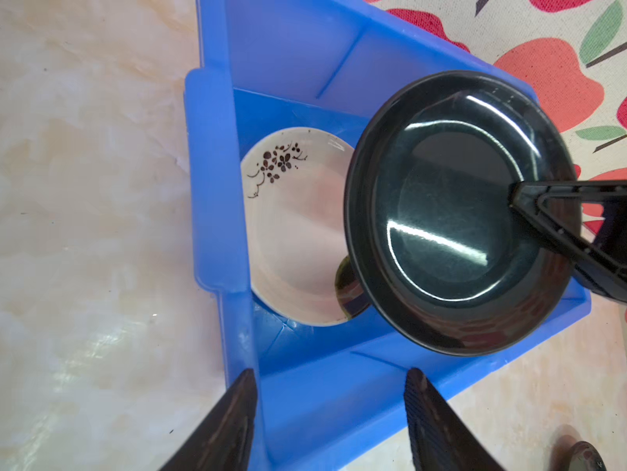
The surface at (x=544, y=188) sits 15.1 centimetres from the camera.
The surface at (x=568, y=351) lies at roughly 40.8 centimetres from the camera.
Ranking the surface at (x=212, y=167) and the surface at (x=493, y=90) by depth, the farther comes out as the surface at (x=493, y=90).
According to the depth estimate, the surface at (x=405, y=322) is 14.4 centimetres from the camera.
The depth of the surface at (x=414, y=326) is 14.6 centimetres.
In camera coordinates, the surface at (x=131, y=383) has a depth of 16.7 centimetres.
